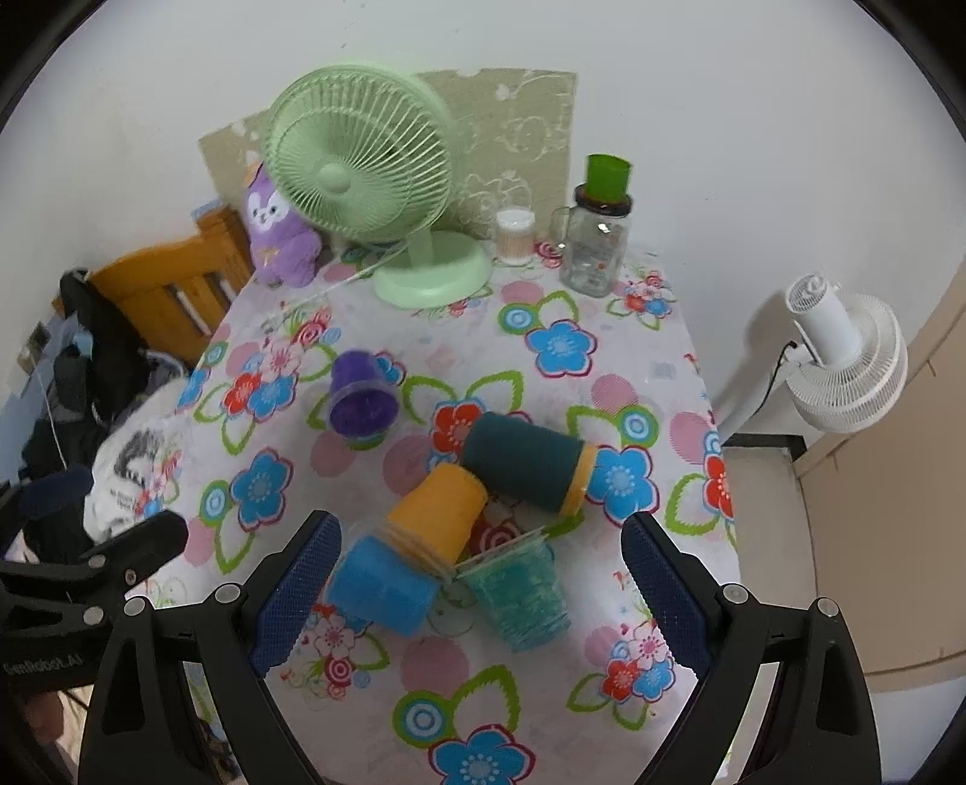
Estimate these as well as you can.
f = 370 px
If the purple cup near (360, 403) and the dark teal cup near (527, 463) traded places in a tray, with the purple cup near (360, 403) moving to where the dark teal cup near (527, 463) is, which way in the image would the purple cup near (360, 403) move, left or right?
[a] left
[b] right
Answer: [b]
If the blue cup near (381, 584) and the dark teal cup near (527, 463) were swept leftward together in the camera's view, which of the blue cup near (381, 584) or the dark teal cup near (527, 463) would be at the back, liable to be bumped from behind?
[a] the blue cup
[b] the dark teal cup
Answer: [b]
If this photo were rotated 180 degrees, which would then sit nearer the bottom edge, the purple cup near (360, 403) or the blue cup near (381, 584)?
[a] the blue cup
[b] the purple cup
Answer: [b]
